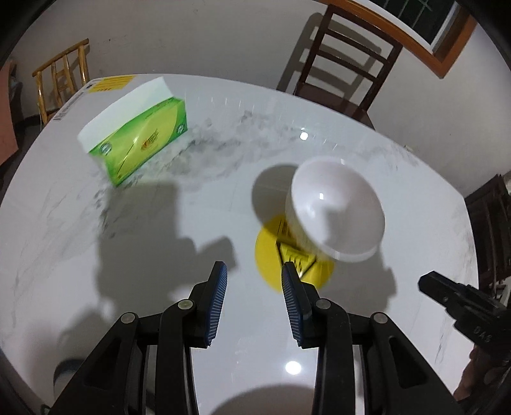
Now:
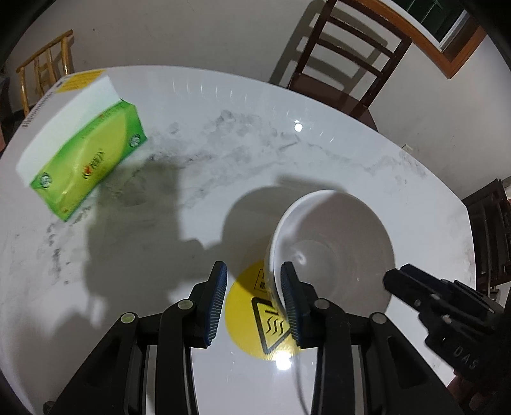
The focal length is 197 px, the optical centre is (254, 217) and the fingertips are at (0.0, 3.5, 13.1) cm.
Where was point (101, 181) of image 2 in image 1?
[150, 157]
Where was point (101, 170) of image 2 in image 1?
[153, 148]
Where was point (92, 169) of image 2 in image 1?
[147, 145]
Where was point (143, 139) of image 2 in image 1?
[185, 129]
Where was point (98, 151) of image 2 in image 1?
[155, 130]
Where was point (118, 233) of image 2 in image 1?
[166, 195]
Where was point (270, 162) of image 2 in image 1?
[284, 147]
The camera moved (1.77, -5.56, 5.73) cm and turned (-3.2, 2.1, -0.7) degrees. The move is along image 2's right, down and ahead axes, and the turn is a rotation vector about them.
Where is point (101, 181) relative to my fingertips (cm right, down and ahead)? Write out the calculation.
In image 1: (150, 157)
Lens distortion: large, but it has little effect on this depth
Without the rotation = (150, 157) rotated by (3.2, -2.1, 0.7) degrees = (139, 142)
Parallax in y = 142 - 181 = -39 px
Pixels from centre = 142 - 217 = -75 px
Depth = (focal length * move down - pixels from centre * move ahead) / parallax = (197 * (-5.56) - (-75) * 5.73) / (-39) = (-1095.32 - (-429.75)) / (-39) = -665.57 / (-39) = 17.1 cm
Right of the camera ~ -17.4 cm
Down from the camera ~ -4.1 cm
From the fingertips = (right, down, depth) - fingertips = (-17.4, -4.1, 17.1) - (0.0, 3.5, 13.1) = (-17.4, -7.6, 4.0) cm
Would closing now pinch that exact spot? no
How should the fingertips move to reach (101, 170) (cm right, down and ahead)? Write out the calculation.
In image 1: (153, 148)
Lens distortion: too large to triangulate
Depth ~ 15.0 cm
Right of the camera ~ -15.4 cm
Down from the camera ~ -4.7 cm
From the fingertips = (right, down, depth) - fingertips = (-15.4, -4.7, 15.0) - (0.0, 3.5, 13.1) = (-15.4, -8.2, 1.9) cm
Would closing now pinch that exact spot? no
